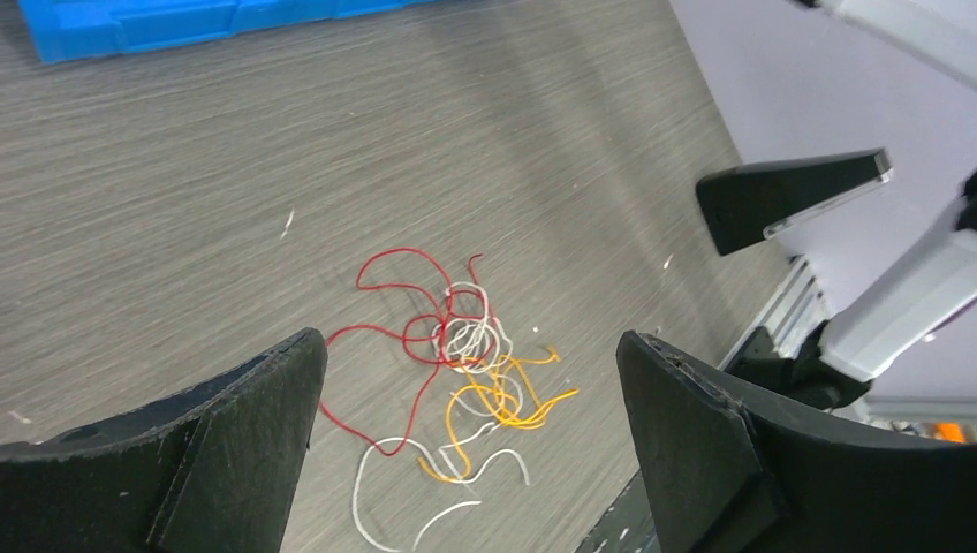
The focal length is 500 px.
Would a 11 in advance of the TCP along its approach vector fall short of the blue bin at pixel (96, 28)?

no

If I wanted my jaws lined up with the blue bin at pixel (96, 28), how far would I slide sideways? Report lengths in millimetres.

Best guess: 220 mm to the left.

